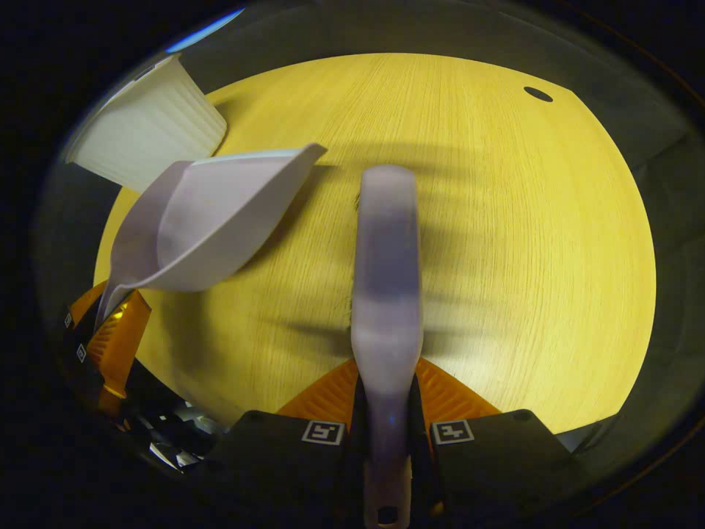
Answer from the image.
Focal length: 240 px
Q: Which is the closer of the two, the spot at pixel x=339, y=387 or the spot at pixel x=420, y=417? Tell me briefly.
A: The spot at pixel x=420, y=417, I think.
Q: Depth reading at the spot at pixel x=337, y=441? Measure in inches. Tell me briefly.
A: I'd estimate 2.2 inches.
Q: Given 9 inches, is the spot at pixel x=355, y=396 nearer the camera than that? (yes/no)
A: yes
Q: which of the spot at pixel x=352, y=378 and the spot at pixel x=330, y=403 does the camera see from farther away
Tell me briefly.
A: The spot at pixel x=352, y=378, I'd say.
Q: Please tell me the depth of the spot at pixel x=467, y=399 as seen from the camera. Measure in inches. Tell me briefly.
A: Looks like 3.1 inches.
